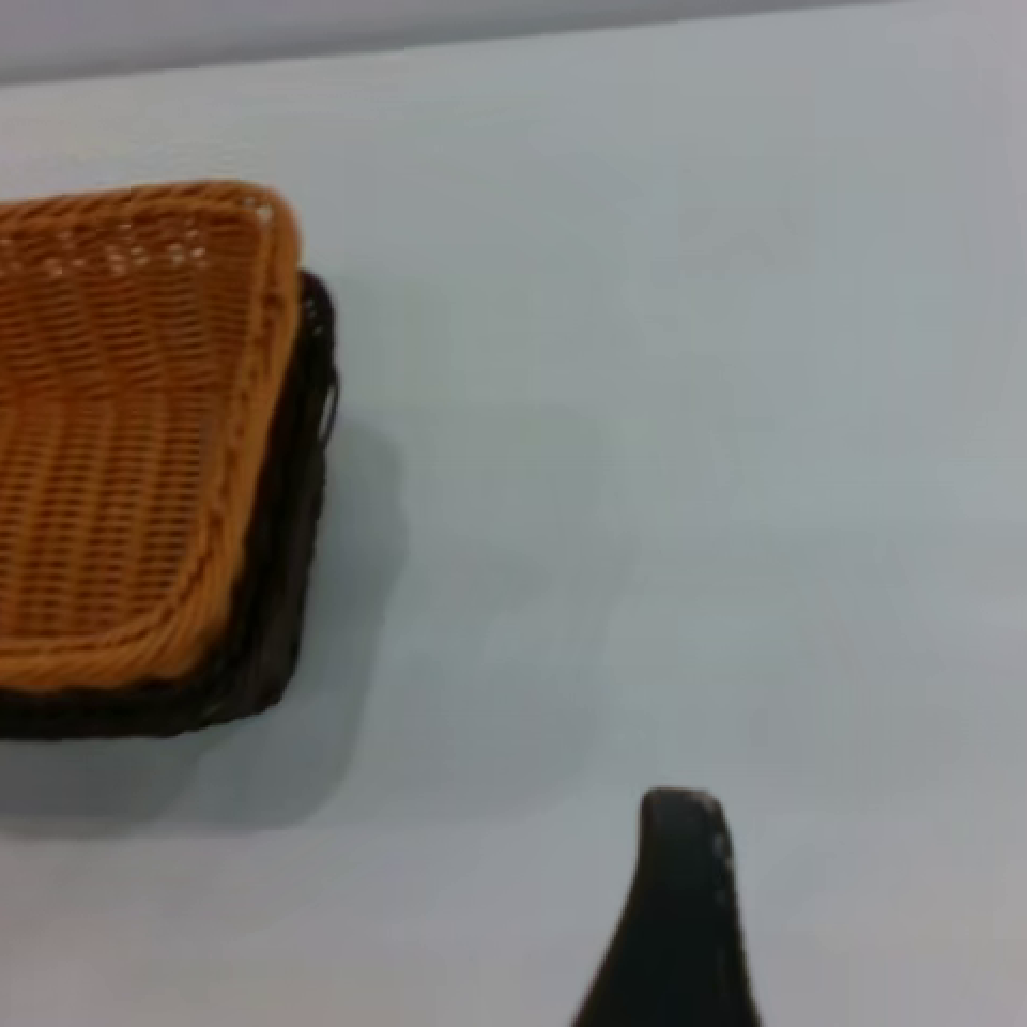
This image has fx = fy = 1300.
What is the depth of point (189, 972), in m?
0.47
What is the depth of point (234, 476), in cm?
43.4
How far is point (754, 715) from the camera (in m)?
0.50
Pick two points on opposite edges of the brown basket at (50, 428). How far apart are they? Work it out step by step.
Actual span ~ 21.5 cm
Edge pixels: (97, 193), (97, 737)
Span in pixels = 737 - 193 = 544 px
